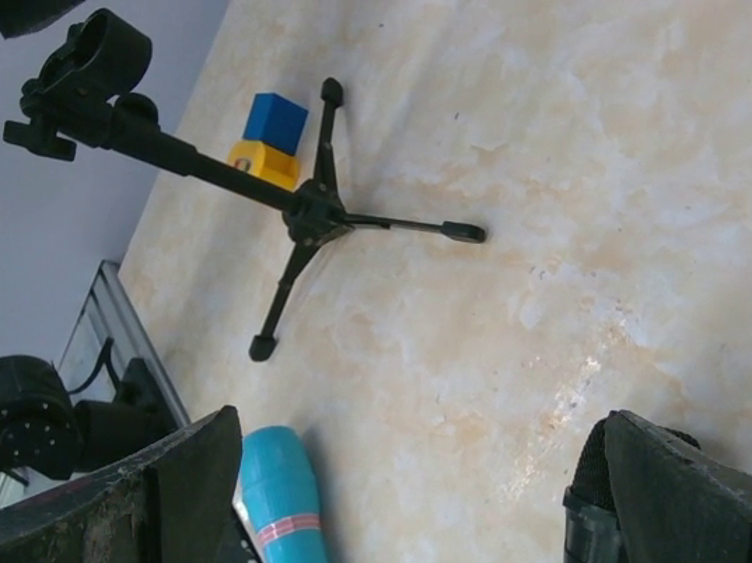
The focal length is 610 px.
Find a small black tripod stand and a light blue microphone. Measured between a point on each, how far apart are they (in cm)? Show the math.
Small black tripod stand: at (94, 69), depth ~ 24.9 cm
Light blue microphone: at (279, 489), depth ~ 35.7 cm
Difference across the image ~ 20.6 cm
Depth difference = 35.7 - 24.9 = 10.8 cm
Straight-line distance = sqrt(difference across the image**2 + depth difference**2) = sqrt(20.6**2 + 10.8**2) = 23.3 cm
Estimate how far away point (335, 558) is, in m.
0.364
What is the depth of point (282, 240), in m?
0.474
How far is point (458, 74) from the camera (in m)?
0.370
